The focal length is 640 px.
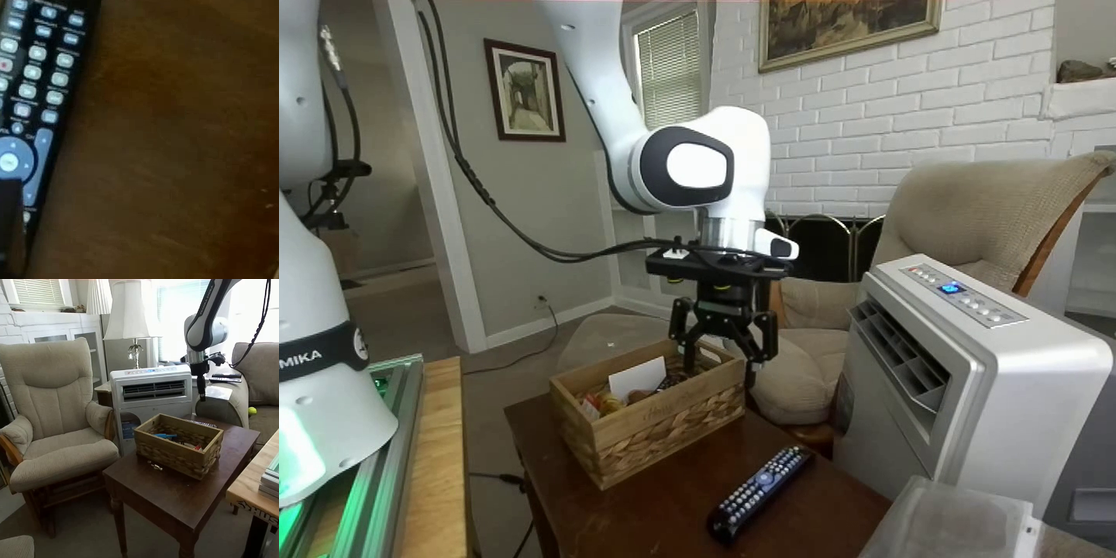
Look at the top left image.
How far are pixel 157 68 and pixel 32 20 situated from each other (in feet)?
0.25

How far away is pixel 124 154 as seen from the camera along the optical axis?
1.154 ft

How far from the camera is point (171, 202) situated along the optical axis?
0.36 meters

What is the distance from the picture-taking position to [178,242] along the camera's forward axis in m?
0.37

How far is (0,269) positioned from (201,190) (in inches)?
10.03

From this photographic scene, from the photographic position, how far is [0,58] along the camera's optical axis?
30.1cm

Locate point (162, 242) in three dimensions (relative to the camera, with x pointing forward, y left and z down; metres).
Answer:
(0.365, -0.012, 0.058)

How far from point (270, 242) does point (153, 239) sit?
0.07m

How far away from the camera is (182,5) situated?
341 mm

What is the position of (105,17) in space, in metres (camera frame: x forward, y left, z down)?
(0.335, 0.018, -0.065)

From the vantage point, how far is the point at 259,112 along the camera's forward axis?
14.13 inches

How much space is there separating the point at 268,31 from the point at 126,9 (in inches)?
3.09

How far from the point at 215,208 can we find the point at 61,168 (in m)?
0.09

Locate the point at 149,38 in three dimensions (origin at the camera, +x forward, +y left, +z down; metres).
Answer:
(0.341, -0.005, -0.054)

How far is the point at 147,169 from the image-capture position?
1.166 ft

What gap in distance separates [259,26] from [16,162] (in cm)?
14.9

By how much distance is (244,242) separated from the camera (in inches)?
14.66

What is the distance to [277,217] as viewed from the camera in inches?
14.68
